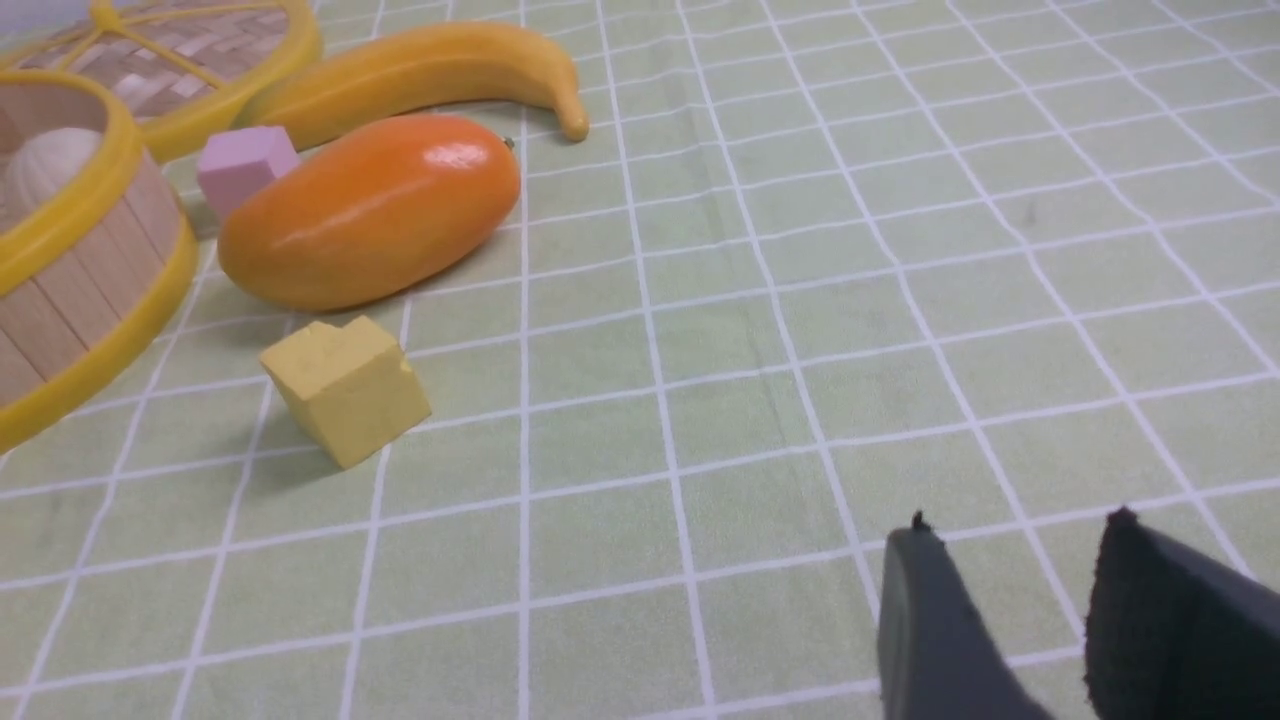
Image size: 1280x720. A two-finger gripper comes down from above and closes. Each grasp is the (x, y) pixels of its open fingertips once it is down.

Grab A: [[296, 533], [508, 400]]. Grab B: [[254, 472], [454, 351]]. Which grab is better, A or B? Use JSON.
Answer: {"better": "B", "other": "misses"}

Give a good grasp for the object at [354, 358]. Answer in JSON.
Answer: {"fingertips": [[277, 453], [429, 360]]}

